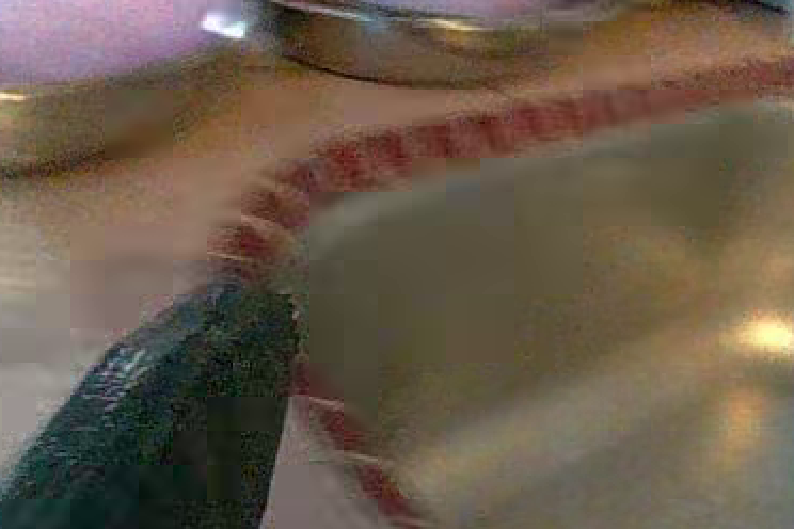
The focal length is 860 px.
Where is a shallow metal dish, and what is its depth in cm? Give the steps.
Pixel: (336, 35)
Edges: (272, 29), (585, 29)
Apparent size = 585 − 272 = 313 px
Actual size ≈ 12.1 cm
Depth = focal length × actual size ÷ apparent size = 860 × 12.1 ÷ 313 = 33.2 cm
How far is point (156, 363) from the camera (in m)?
0.073
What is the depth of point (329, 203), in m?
0.270
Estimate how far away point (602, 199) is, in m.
0.358
